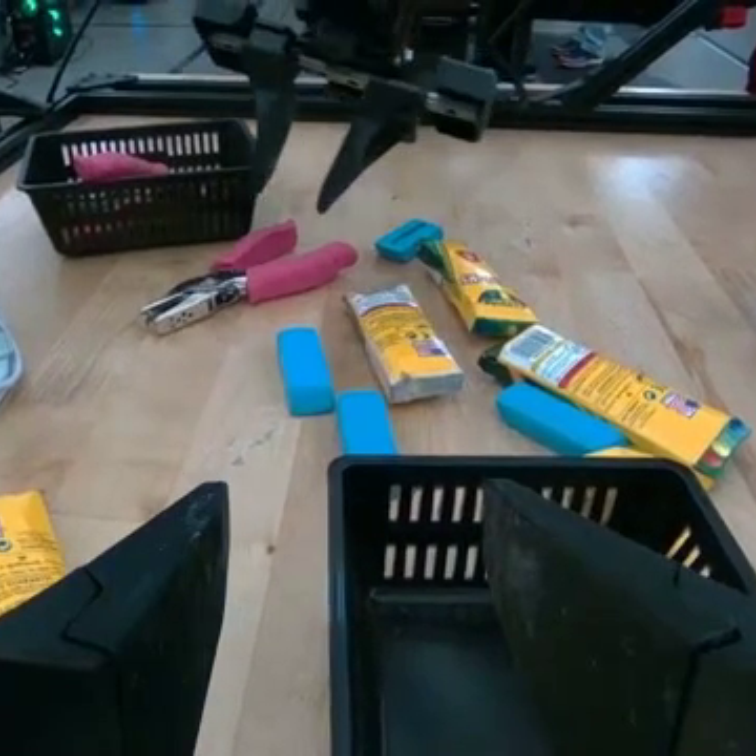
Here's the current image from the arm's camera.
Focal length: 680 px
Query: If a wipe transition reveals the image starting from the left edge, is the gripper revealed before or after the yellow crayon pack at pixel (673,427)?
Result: before
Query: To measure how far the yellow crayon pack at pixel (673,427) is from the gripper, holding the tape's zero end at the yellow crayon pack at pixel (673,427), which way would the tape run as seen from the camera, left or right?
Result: left
